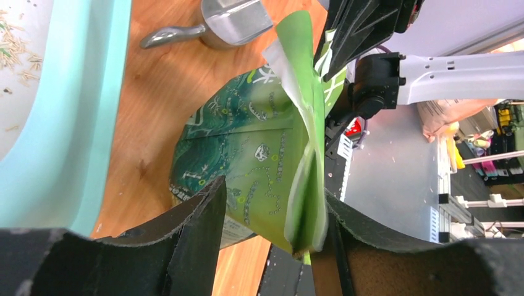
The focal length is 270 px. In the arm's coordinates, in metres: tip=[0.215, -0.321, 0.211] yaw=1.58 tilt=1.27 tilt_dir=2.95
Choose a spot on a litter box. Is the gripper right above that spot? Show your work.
Litter box: pixel (57, 149)
Spot straight below the gripper: (166, 209)
Gap right in the image ≈ -0.097 m
Gap up in the image ≈ 0.010 m
Image right, in the arm's axes = (cos(yaw), sin(yaw)) = (cos(1.58), sin(1.58)) = (-0.009, 1.000)
Image up, in the arm's axes = (-sin(yaw), cos(yaw)) = (-1.000, -0.009)
Move = gap right × image right + gap up × image up = -0.097 × (-0.009, 1.000) + 0.010 × (-1.000, -0.009) = (-0.009, -0.097) m
New position = tip + move = (0.215, -0.321) + (-0.009, -0.097) = (0.206, -0.418) m
Length of the move = √((-0.009)² + (-0.097)²) = 0.097 m
Lined up (within 0.02 m)? 0.097 ≥ 0.02, so no
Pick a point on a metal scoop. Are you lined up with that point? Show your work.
Metal scoop: pixel (235, 18)
Spot straight below the gripper: (166, 209)
Gap right in the image ≈ 0.064 m
Gap up in the image ≈ 0.298 m
Image right, in the arm's axes = (cos(yaw), sin(yaw)) = (cos(1.58), sin(1.58)) = (-0.009, 1.000)
Image up, in the arm's axes = (-sin(yaw), cos(yaw)) = (-1.000, -0.009)
Move = gap right × image right + gap up × image up = 0.064 × (-0.009, 1.000) + 0.298 × (-1.000, -0.009) = (-0.299, 0.061) m
New position = tip + move = (0.215, -0.321) + (-0.299, 0.061) = (-0.084, -0.260) m
Length of the move = √((-0.299)² + 0.061²) = 0.305 m
Lined up (within 0.02 m)? 0.305 ≥ 0.02, so no
